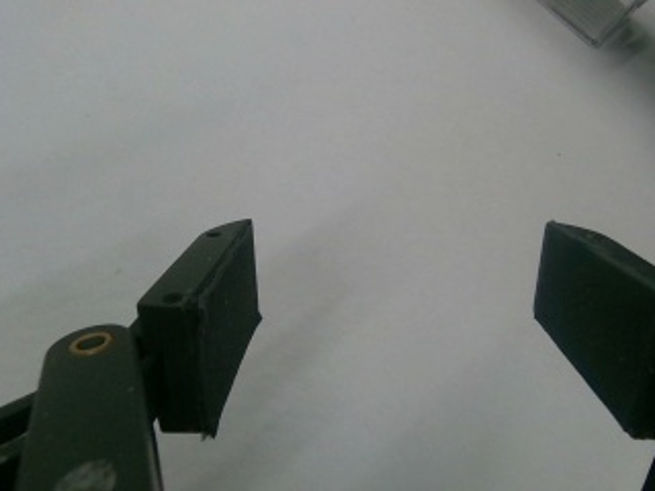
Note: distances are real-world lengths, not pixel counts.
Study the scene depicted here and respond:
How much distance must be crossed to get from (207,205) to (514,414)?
0.143 metres

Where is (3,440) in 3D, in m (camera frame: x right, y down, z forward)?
(-0.044, 0.027, 0.062)

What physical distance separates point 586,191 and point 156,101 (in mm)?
224

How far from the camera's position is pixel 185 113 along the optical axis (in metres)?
0.188

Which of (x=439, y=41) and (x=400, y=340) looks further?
(x=439, y=41)

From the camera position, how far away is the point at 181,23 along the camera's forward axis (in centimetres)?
21.1

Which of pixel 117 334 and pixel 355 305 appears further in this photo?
pixel 355 305

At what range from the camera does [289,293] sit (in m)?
0.165

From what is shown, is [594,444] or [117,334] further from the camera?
[594,444]

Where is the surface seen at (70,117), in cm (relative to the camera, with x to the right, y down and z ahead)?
(-9.7, -4.8, 17.3)

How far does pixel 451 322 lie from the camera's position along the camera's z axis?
17.8cm

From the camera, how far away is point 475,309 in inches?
7.24

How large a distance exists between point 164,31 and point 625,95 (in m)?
0.299

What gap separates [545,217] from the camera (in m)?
0.221

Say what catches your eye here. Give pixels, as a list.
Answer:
- clear tray (594, 13)

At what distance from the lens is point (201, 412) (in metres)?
0.074

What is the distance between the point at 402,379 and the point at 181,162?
11.8cm

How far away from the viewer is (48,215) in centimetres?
15.4
